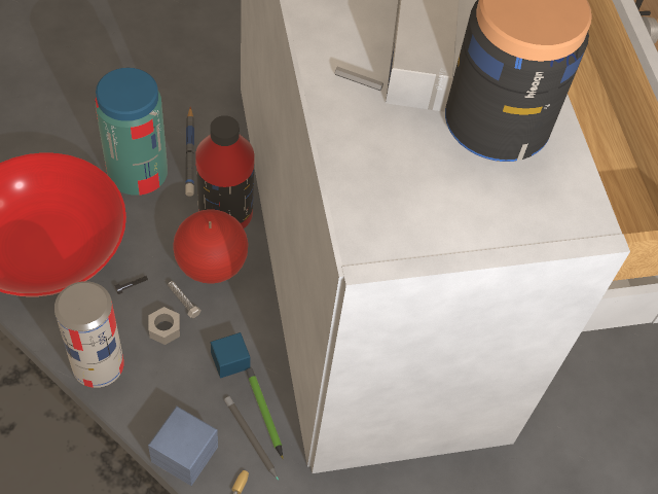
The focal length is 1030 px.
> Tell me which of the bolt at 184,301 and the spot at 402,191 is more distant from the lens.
The bolt at 184,301
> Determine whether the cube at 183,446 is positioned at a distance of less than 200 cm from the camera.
Yes
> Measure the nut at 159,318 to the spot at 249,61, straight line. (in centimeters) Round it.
Approx. 30 cm
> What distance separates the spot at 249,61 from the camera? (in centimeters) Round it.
Approx. 115 cm
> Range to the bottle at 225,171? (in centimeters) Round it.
Approx. 108 cm
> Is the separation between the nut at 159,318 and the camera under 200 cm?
Yes
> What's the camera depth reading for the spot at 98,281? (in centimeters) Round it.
Approx. 113 cm
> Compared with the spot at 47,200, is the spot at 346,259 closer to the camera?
Yes
